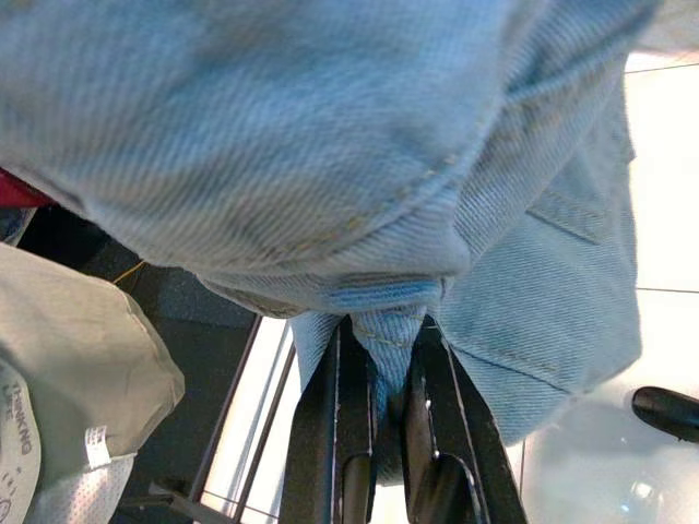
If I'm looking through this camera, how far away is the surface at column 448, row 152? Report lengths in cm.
roughly 6.3cm
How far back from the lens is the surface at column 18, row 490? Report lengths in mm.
roughly 322mm
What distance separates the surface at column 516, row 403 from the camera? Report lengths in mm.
roughly 113mm
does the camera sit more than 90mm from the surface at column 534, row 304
yep
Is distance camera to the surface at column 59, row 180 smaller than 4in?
yep
